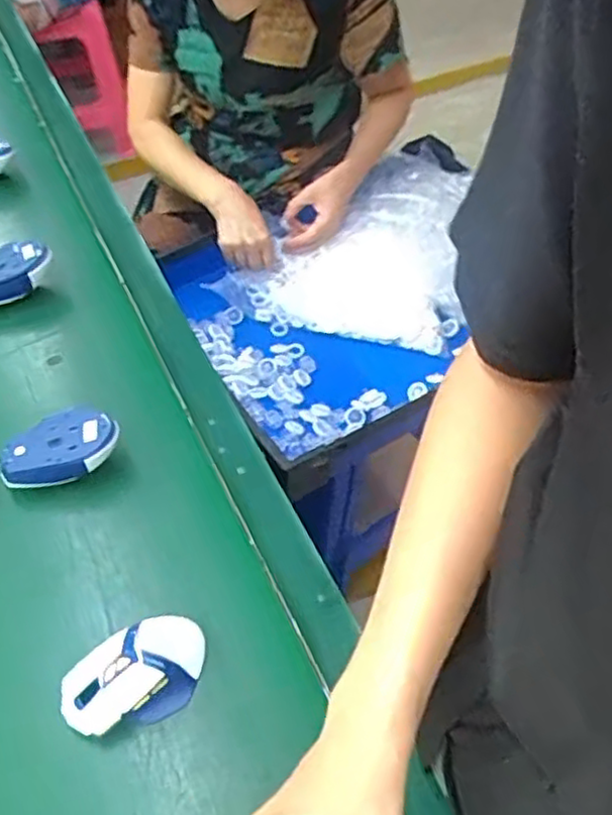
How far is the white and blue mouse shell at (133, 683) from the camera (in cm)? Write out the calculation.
Edge pixels: (60, 714), (206, 641)
Actual size ≈ 13.2 cm
Apparent size = √((206 − 60)² + (714 − 641)²) = 163 px
Focal length ≈ 710 px
Depth = focal length × actual size / apparent size = 710 × 13.2 / 163 = 57.5 cm
